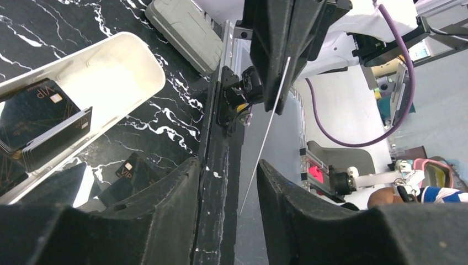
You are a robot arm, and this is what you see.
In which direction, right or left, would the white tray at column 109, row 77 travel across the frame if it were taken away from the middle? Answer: left
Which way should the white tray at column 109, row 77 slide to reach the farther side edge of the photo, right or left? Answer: right
